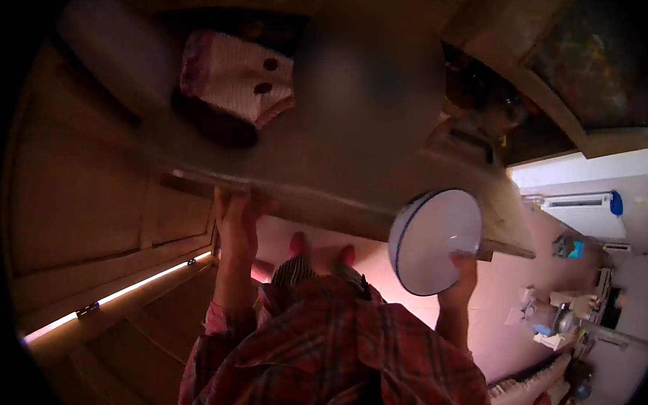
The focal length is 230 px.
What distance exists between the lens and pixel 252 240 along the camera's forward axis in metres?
0.322

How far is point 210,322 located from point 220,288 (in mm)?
71

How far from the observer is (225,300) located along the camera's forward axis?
0.293m

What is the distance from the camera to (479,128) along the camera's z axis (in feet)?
1.583

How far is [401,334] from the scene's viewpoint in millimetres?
255

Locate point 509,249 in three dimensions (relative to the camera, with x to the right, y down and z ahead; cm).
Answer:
(37.7, 9.6, 33.6)

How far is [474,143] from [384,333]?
20.55 inches

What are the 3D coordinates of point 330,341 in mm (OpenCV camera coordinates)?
(5, 171, 240)

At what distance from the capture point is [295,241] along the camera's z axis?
1278 mm

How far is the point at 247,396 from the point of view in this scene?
6.01 inches

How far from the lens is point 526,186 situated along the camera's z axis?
130.9 cm

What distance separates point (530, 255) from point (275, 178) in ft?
1.856

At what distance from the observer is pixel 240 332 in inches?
11.95

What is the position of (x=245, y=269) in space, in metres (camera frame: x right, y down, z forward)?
(-0.120, 0.099, 0.317)

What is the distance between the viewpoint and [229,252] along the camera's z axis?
0.288m
